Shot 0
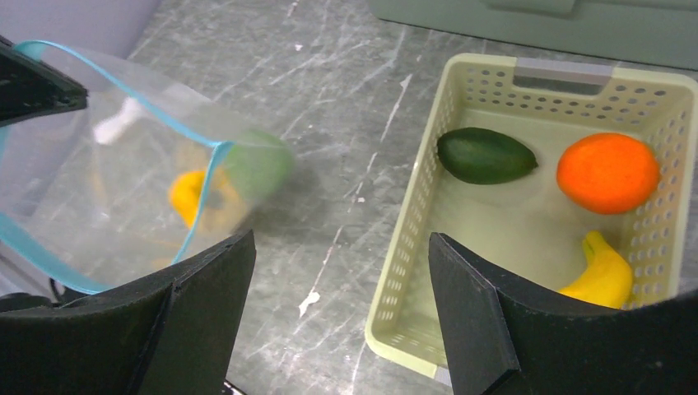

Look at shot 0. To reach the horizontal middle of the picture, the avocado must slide left.
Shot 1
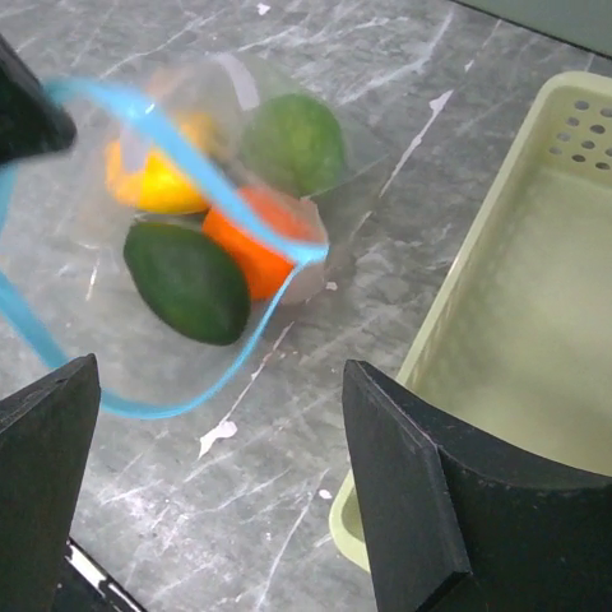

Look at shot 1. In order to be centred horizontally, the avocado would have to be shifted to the right.
